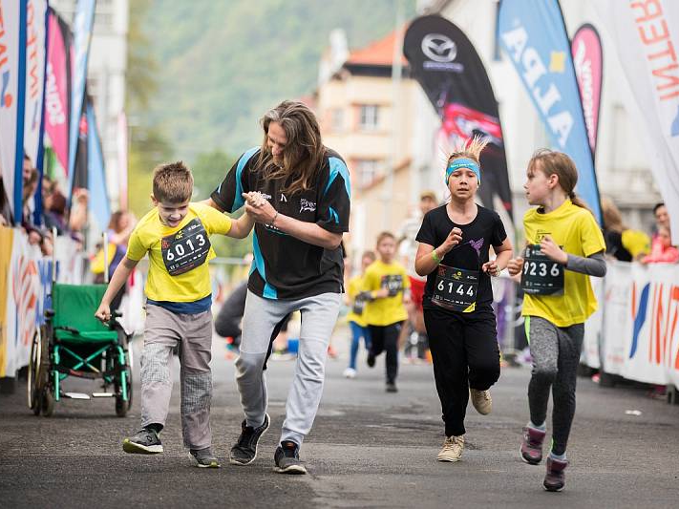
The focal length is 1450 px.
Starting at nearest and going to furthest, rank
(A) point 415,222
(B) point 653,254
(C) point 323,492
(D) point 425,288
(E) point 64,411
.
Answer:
(C) point 323,492, (D) point 425,288, (E) point 64,411, (B) point 653,254, (A) point 415,222

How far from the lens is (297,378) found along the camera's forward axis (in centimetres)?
780

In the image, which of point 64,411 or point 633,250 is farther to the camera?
point 633,250

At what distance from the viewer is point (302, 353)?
7.82m

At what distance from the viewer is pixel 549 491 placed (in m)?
7.39

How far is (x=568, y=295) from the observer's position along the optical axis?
779cm

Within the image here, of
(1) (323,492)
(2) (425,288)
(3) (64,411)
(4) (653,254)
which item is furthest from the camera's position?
(4) (653,254)

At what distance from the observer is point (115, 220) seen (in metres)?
18.5

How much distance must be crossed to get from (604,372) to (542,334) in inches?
377

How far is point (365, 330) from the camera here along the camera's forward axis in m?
18.3

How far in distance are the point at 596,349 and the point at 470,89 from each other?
447cm

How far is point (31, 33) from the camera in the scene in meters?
14.5

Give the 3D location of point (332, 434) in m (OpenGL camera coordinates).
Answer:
(-0.05, -1.23, -9.94)

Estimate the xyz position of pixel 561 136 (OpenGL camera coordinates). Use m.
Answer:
(2.63, 1.41, -17.28)

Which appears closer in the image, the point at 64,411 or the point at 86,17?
the point at 64,411

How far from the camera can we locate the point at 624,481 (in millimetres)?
7852

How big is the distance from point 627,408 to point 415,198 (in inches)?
2545

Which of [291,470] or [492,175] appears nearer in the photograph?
[291,470]

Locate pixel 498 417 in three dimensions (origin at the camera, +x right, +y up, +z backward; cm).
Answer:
(130, -134, -1198)

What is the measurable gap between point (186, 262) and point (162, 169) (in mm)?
523

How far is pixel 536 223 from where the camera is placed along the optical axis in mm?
8006

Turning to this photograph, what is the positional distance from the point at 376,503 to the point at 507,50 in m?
11.9

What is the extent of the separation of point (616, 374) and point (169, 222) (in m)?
9.92
